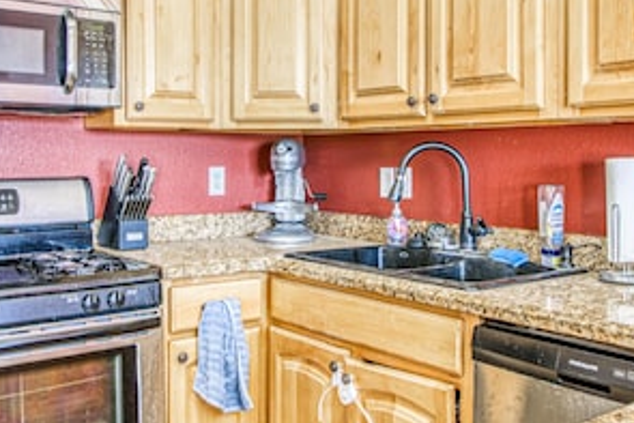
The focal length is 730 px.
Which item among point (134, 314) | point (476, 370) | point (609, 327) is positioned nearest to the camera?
point (609, 327)

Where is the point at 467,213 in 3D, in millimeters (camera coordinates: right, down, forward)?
(485, 4, 2359)

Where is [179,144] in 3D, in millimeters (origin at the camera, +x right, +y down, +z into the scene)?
(-549, -269, 2887)

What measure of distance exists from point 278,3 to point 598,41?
1.20 meters

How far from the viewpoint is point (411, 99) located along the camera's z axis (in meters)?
2.33

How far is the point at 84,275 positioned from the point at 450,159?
4.34 ft

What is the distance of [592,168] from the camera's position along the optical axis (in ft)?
7.17

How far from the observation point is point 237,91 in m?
2.65

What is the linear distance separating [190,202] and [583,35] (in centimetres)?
167

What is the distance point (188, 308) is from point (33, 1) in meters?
1.06

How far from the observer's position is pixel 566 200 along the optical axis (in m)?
2.24

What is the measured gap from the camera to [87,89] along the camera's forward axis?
2335mm

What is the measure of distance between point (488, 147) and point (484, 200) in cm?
18

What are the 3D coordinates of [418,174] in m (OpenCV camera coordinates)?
(0.38, -0.14, 2.73)

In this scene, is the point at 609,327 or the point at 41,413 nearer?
the point at 609,327

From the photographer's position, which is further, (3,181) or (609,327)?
(3,181)

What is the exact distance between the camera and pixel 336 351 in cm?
214

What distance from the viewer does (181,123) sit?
2581 mm

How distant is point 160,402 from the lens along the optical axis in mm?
2178

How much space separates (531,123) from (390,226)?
0.73 metres

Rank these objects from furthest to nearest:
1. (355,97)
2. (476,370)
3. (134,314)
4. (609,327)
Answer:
(355,97)
(134,314)
(476,370)
(609,327)

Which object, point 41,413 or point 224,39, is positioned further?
point 224,39

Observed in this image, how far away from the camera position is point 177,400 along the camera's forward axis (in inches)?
88.7
